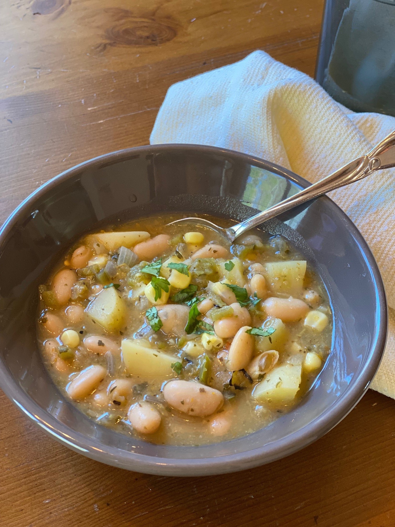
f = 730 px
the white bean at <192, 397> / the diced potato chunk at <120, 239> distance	3 inches
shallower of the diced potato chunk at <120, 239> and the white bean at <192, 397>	The white bean
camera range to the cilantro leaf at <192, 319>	11 inches
